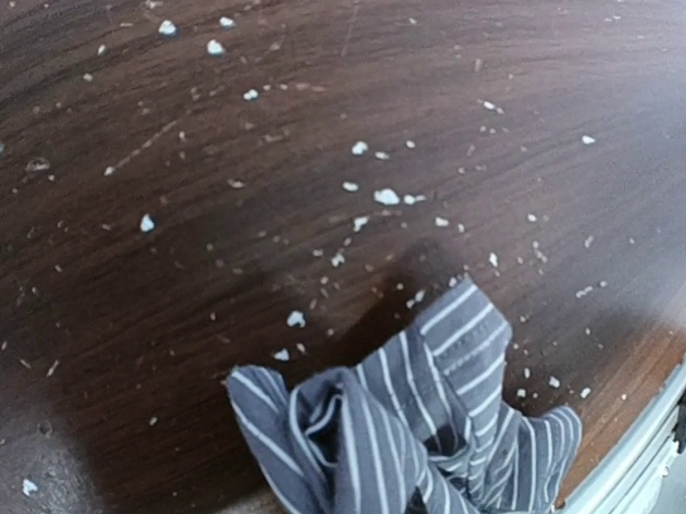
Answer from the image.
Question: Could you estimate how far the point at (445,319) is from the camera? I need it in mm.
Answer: 108

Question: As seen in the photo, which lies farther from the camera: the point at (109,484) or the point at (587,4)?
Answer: point at (587,4)

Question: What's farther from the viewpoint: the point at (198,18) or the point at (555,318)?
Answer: point at (555,318)

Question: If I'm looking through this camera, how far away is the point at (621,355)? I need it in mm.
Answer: 188

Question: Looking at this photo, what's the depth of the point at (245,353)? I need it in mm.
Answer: 98

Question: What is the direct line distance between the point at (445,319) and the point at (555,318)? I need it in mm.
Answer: 73

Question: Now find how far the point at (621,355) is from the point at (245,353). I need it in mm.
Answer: 195

